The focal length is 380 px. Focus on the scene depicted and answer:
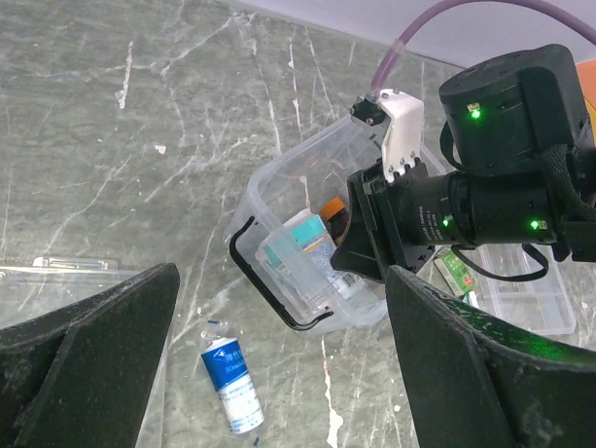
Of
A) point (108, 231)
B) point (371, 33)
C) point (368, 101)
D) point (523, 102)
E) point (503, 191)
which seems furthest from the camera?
point (371, 33)

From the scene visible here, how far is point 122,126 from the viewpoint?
42.7 centimetres

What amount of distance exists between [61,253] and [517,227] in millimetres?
382

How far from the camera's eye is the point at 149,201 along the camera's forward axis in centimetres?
40.6

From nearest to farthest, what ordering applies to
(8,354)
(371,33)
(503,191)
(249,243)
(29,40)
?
(8,354), (503,191), (249,243), (29,40), (371,33)

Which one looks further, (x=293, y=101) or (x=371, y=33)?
(x=371, y=33)

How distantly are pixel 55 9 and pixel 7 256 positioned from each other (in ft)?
1.015

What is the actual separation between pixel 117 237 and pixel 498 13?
716mm

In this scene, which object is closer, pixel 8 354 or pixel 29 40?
pixel 8 354

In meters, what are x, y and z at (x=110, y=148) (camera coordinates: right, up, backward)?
(-0.204, 0.082, -0.411)

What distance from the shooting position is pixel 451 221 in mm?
277

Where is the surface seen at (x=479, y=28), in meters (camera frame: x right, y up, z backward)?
(0.333, 0.357, -0.695)

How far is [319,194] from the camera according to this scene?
499 millimetres

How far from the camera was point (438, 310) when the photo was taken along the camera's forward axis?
9.8 centimetres

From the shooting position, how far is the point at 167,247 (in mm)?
395

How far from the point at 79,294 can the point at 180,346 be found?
10.4cm

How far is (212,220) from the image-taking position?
0.426 metres

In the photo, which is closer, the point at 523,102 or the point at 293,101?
the point at 523,102

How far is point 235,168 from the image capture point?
464mm

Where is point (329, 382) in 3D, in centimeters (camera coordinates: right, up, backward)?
(3.3, -17.0, -40.7)

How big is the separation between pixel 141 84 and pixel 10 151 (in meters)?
0.161

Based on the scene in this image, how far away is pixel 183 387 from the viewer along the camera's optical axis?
1.151 ft

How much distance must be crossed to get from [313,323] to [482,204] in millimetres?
173
